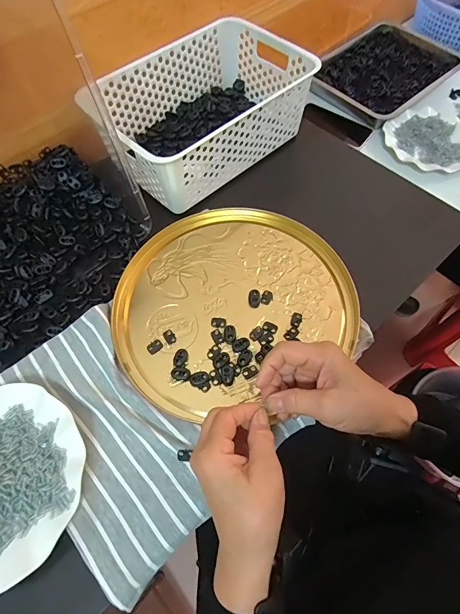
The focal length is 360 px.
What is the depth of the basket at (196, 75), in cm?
55.6
